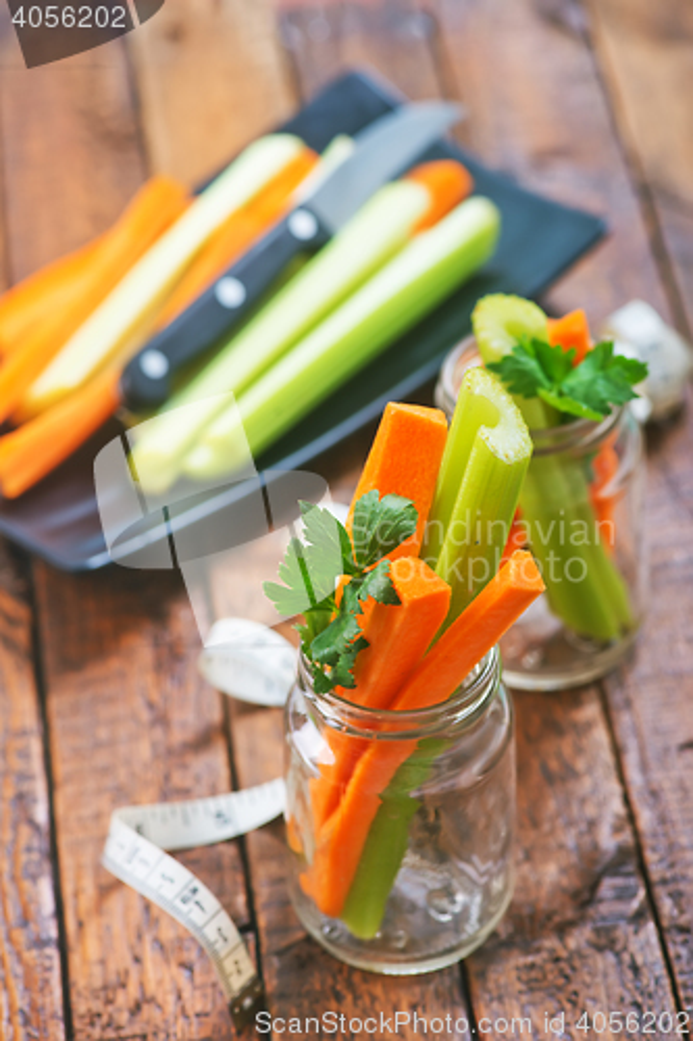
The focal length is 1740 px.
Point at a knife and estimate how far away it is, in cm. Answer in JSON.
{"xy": [288, 244], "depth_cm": 73.6}
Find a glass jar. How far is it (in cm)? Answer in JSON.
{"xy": [573, 542], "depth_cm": 61.7}
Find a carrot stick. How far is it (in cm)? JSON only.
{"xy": [415, 696], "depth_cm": 52.1}
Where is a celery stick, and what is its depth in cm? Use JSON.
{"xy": [556, 496], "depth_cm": 60.9}
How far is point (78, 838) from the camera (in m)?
0.622
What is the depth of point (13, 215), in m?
0.829
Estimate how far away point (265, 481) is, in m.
0.690
